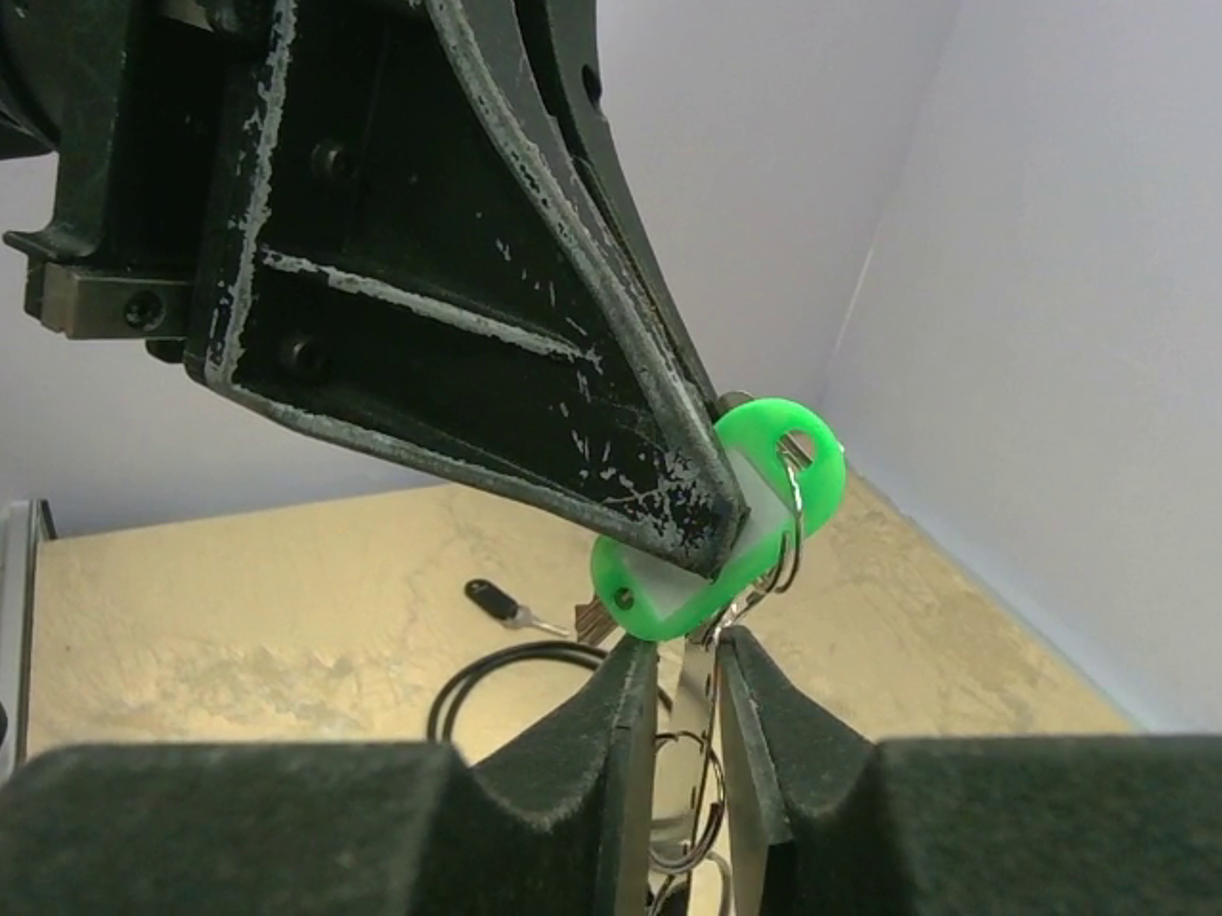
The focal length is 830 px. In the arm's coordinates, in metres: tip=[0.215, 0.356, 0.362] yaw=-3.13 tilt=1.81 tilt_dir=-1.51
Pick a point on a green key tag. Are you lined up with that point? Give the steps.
Green key tag: at (658, 599)
Going straight down, the gripper lands at: (689, 615)
Error right in the picture ≈ -0.007 m
Error up in the picture ≈ -0.010 m
Picture right, in the arm's axes = (cos(yaw), sin(yaw)) = (cos(-3.13), sin(-3.13)) = (-1.000, -0.012)
Picture up, in the arm's axes = (-sin(yaw), cos(yaw)) = (0.012, -1.000)
Move = error right * picture right + error up * picture up = -0.007 * (-1.000, -0.012) + (-0.010) * (0.012, -1.000) = (0.007, 0.010) m
Target = tip + move = (0.215, 0.356) + (0.007, 0.010) = (0.222, 0.366) m
Length of the move = sqrt(0.007^2 + 0.010^2) = 0.012 m
Lined up (within 0.02 m)? 0.012 < 0.02, so yes
